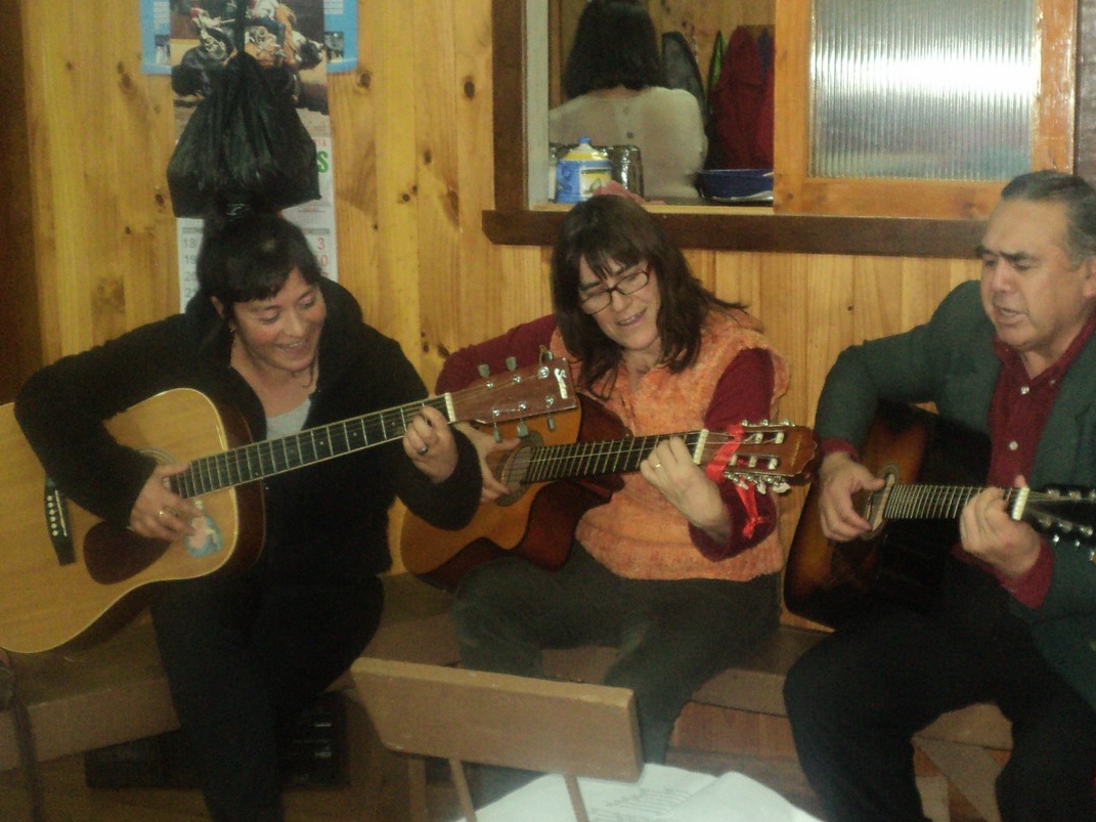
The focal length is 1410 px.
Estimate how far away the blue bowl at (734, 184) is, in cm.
283.4
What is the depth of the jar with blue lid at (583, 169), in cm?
274.6
